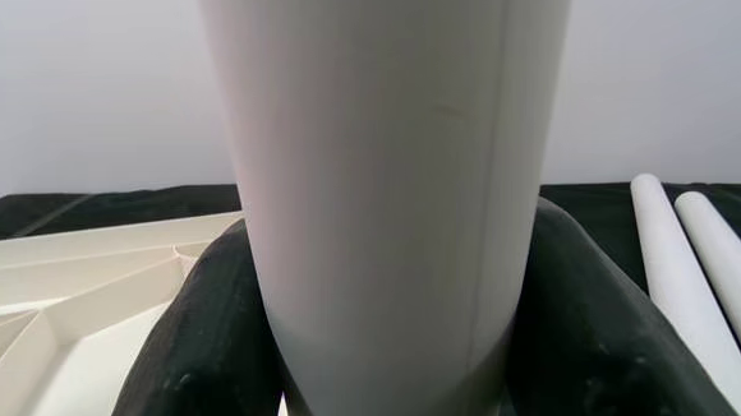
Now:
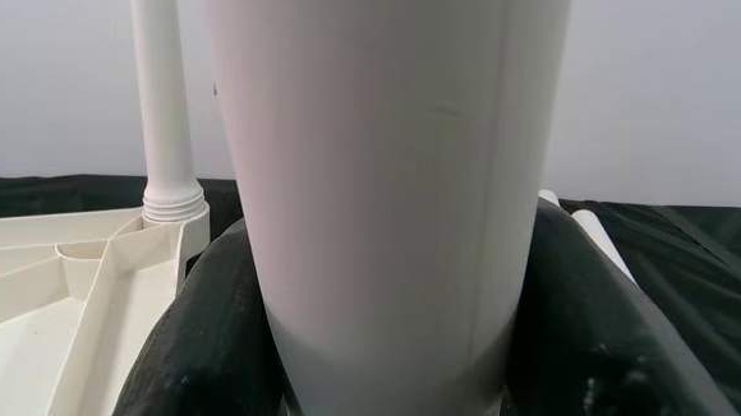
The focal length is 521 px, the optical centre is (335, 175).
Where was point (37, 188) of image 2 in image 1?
[147, 200]
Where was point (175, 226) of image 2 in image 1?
hidden
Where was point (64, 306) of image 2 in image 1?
hidden
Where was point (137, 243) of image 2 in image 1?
hidden
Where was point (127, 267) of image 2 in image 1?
hidden
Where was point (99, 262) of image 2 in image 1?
hidden
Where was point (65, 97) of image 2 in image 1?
[167, 115]
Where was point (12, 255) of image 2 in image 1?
[135, 257]
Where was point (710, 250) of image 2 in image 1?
out of view
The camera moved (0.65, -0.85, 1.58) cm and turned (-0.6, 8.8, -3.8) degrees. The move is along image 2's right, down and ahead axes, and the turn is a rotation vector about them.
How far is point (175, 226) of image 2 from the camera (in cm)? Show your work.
Match in image 1: hidden, so can't triangulate
Depth by eye ~ 41.7 cm
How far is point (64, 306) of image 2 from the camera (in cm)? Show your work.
Match in image 1: hidden, so can't triangulate
Depth by eye ~ 34.8 cm
